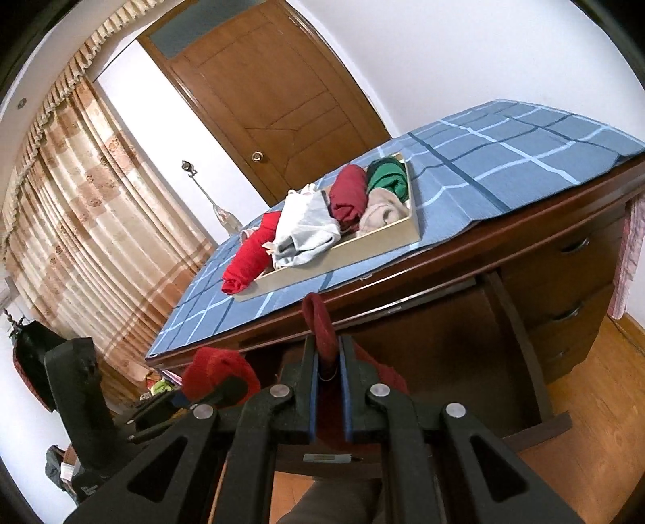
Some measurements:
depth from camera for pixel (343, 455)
7.1 inches

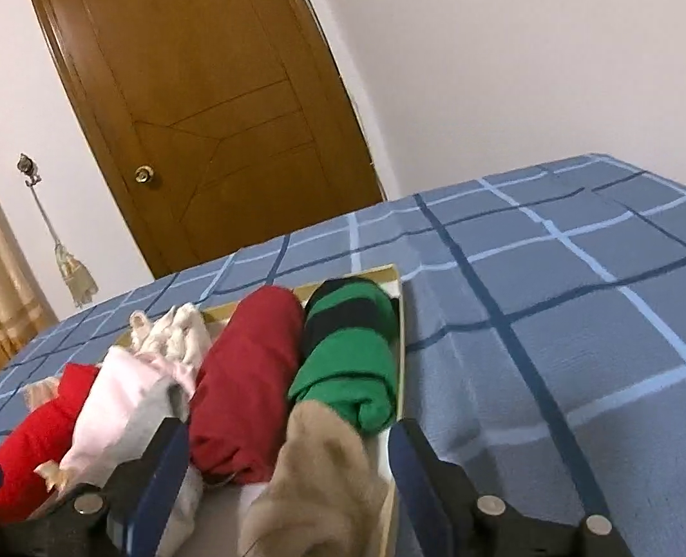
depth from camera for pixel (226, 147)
48.0 inches

